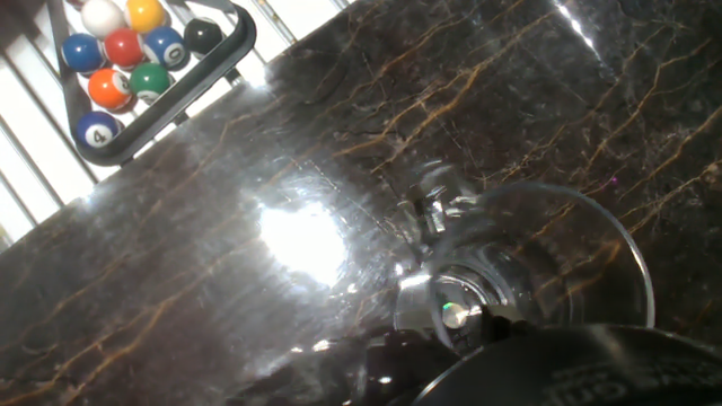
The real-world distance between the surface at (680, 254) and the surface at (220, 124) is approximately 314 millimeters.
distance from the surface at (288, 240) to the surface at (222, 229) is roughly 43 millimeters
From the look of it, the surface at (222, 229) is 330 millimeters from the camera.
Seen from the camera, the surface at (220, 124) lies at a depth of 339 millimeters.
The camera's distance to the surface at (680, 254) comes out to 335 millimeters.
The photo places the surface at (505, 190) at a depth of 331 millimeters.
